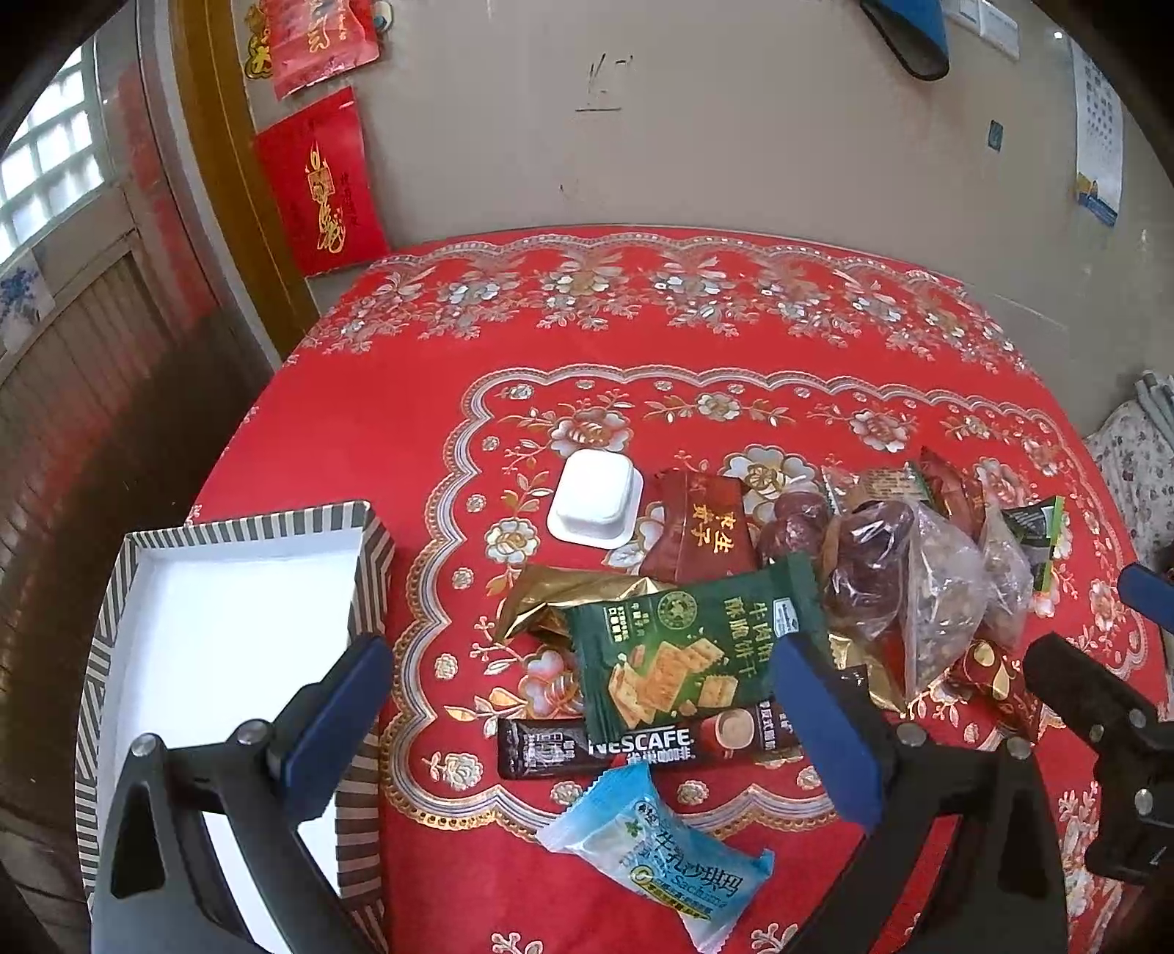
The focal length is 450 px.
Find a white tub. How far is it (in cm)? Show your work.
Pixel: (594, 500)
Endpoints: (586, 546), (607, 451)
Apparent size = √((607 − 586)² + (546 − 451)²) = 97 px
Actual size ≈ 4.9 cm
Depth = focal length × actual size ÷ apparent size = 450 × 4.9 ÷ 97 = 22.7 cm
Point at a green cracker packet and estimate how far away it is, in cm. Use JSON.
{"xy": [690, 646], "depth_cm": 15.1}
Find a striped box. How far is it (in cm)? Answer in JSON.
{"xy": [219, 660], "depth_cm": 18.2}
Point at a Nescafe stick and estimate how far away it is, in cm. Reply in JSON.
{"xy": [646, 744], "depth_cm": 14.7}
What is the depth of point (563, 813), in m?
0.138
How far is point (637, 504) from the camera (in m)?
0.225
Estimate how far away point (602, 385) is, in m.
0.289
